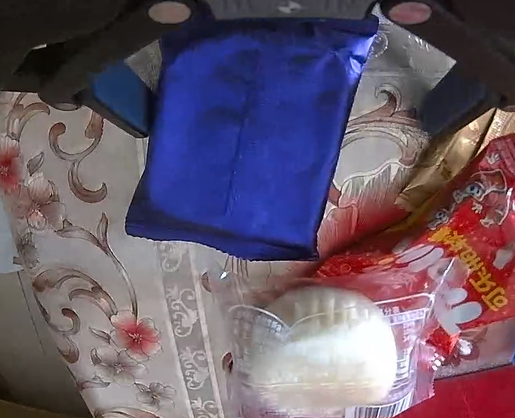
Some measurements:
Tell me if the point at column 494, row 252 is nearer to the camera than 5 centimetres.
no
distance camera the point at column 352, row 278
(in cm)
About 15.6 centimetres from the camera.
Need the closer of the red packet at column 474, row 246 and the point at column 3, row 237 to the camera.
Closer: the red packet at column 474, row 246
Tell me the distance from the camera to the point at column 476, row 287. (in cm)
13.8 centimetres, roughly.
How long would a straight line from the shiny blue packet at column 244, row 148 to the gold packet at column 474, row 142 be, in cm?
Approximately 8.7 centimetres.
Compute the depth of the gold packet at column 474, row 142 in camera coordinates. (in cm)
That's 13.9 centimetres.
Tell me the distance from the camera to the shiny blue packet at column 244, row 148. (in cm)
Estimated at 12.7 centimetres.
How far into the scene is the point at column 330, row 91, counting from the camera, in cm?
Roughly 12.2 centimetres from the viewpoint.
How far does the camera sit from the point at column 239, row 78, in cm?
The camera is 12.0 centimetres from the point at column 239, row 78.
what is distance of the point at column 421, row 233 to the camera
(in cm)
Close to 13.9 centimetres.
